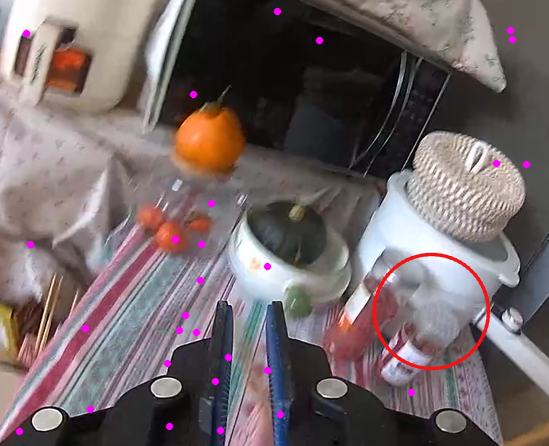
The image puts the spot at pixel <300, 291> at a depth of 43.4cm.
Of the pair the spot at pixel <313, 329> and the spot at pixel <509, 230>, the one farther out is the spot at pixel <509, 230>.
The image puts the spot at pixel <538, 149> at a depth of 59.1cm.
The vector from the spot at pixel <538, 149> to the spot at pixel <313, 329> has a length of 53.4cm.
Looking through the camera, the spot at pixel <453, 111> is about 79.2cm away.
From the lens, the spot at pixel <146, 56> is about 55.6cm away.
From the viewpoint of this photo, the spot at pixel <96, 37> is 47.5cm away.
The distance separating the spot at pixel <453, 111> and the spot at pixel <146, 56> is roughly 66.2cm.
